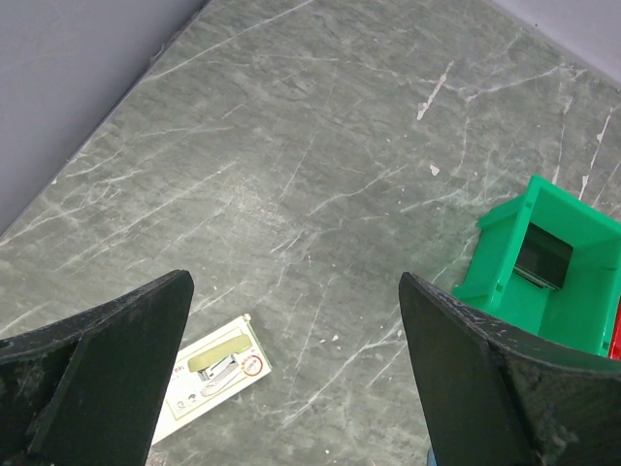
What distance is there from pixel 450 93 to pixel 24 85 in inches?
17.41

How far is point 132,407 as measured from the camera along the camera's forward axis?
105 mm

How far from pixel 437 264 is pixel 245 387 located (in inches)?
9.20

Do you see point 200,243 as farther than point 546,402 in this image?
Yes

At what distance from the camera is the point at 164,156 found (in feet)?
1.27

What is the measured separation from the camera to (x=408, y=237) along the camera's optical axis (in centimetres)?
41.3

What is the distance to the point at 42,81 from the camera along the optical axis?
31.8cm

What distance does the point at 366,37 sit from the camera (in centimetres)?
46.7

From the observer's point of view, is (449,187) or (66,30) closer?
(66,30)

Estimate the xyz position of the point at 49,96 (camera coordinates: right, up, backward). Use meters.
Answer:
(-0.231, 0.123, -0.333)

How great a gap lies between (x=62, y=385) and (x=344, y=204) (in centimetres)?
35.1

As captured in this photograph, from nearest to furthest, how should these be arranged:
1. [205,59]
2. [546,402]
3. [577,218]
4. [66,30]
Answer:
[546,402]
[66,30]
[577,218]
[205,59]

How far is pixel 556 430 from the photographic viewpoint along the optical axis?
0.209 ft

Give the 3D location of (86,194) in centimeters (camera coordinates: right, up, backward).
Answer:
(-21.5, 3.9, -36.4)

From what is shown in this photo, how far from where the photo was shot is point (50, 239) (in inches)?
13.74

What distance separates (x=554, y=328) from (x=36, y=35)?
54.1 cm

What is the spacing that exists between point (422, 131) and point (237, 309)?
0.29 metres

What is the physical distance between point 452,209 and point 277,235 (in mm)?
202

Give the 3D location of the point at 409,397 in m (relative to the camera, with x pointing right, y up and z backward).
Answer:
(0.099, -0.160, -0.373)

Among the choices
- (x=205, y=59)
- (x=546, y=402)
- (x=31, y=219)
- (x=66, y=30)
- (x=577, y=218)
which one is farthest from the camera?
(x=205, y=59)

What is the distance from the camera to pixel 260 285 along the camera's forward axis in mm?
373

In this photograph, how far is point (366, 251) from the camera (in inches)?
15.77
